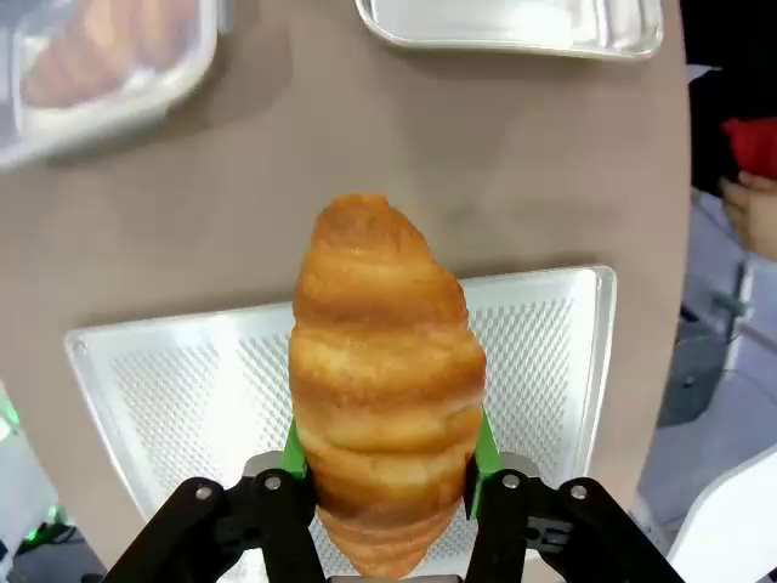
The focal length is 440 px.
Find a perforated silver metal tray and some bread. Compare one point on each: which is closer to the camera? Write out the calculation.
Perforated silver metal tray: at (187, 397), depth ≈ 29.5 cm
Bread: at (386, 361), depth ≈ 10.1 cm
Comparison: 10.1 < 29.5
Answer: bread
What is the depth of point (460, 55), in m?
0.242
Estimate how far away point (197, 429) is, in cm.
30.5
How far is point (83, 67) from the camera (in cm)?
18.0
